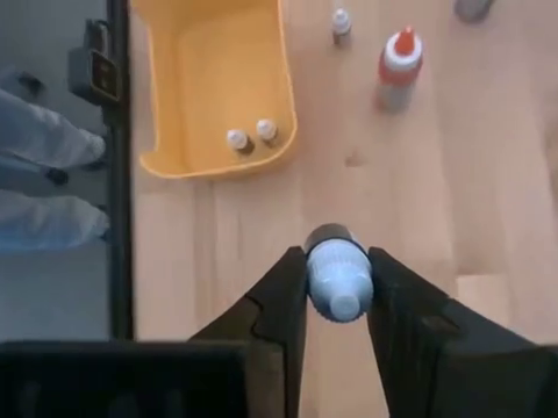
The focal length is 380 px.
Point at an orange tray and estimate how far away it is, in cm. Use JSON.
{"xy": [200, 105], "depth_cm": 40.9}
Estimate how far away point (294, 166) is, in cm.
38.7
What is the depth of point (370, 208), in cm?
37.0
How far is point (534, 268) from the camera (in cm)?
34.2
